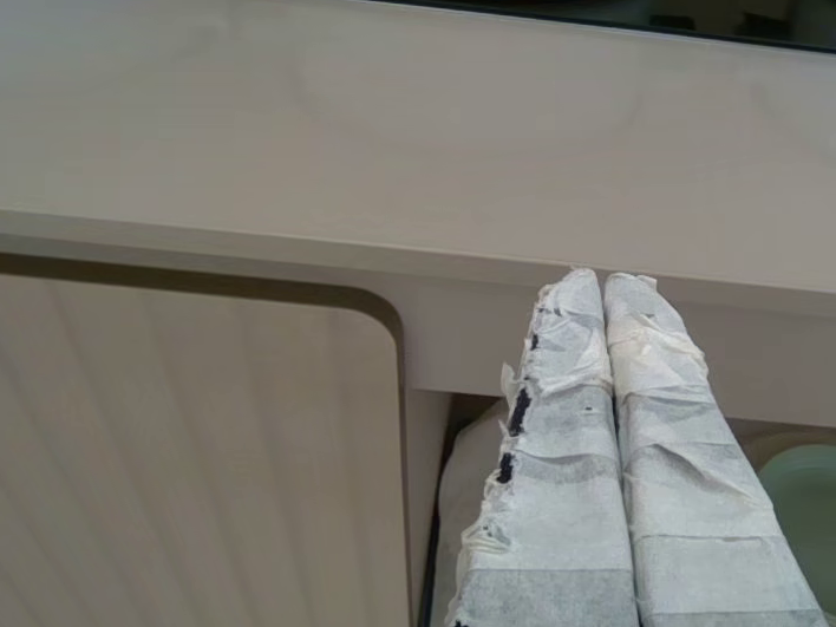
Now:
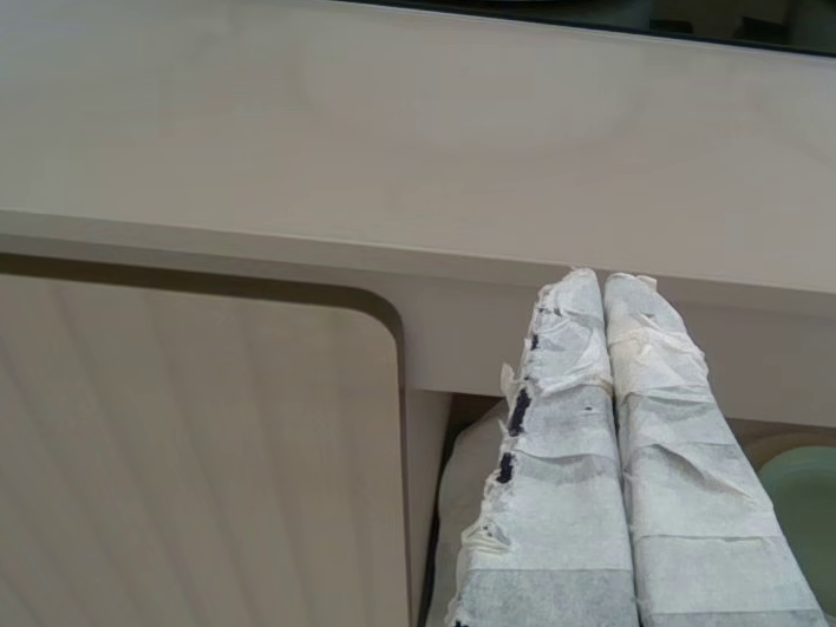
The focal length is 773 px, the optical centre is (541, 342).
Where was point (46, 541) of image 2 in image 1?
[44, 541]
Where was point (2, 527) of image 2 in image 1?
[0, 527]
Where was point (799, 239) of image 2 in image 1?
[802, 238]
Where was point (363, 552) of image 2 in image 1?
[362, 552]
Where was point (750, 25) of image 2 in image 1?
[752, 21]
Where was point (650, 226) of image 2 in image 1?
[651, 225]
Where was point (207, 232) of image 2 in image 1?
[204, 231]
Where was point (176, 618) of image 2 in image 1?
[175, 617]
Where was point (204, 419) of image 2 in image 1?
[203, 419]
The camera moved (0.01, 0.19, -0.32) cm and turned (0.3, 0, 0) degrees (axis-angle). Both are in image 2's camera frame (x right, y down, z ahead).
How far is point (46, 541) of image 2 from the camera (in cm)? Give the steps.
Same point in image 1: (44, 541)
Lens distortion: small
Corrected for the turn = (44, 541) rotated by (-0.3, 0, 0) degrees = (43, 545)
Disparity in y = 545 - 541 = 4 px, too small to triangulate
Depth by eye ≈ 52.8 cm
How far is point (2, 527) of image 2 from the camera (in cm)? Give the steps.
Same point in image 1: (0, 527)
Lens distortion: small
Corrected for the turn = (0, 527) rotated by (-0.3, 0, 0) degrees = (-1, 531)
Disparity in y = 531 - 527 = 4 px, too small to triangulate
Depth by eye ≈ 51.9 cm
